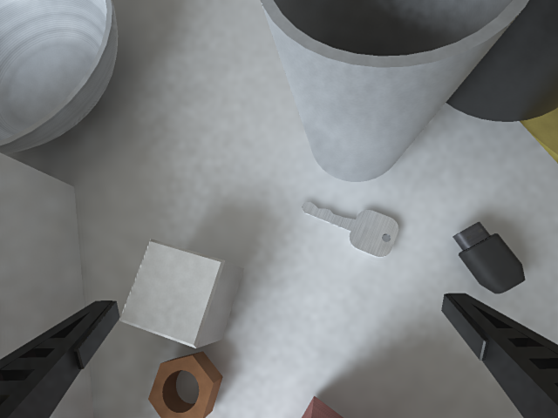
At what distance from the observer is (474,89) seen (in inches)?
6.10

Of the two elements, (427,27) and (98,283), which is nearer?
(427,27)

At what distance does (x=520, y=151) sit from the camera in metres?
0.163

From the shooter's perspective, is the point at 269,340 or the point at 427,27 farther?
the point at 269,340

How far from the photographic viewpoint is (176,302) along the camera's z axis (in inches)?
5.12

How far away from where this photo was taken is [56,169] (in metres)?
0.197

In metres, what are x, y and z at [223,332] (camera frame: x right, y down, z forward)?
(-0.026, 0.058, 0.156)

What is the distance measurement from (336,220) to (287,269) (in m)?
0.034

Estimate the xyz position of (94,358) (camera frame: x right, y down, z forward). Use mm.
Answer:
(-91, 74, 163)

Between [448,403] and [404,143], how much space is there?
0.360 ft

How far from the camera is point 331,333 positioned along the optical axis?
0.151 metres

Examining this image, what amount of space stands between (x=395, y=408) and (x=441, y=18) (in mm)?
153

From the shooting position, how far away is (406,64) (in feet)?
0.237

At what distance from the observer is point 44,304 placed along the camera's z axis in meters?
0.147

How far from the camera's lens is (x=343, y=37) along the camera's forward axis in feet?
0.459

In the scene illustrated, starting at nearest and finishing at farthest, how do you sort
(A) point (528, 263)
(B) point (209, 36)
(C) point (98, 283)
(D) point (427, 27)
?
(D) point (427, 27), (A) point (528, 263), (C) point (98, 283), (B) point (209, 36)

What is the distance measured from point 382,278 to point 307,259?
3.6cm
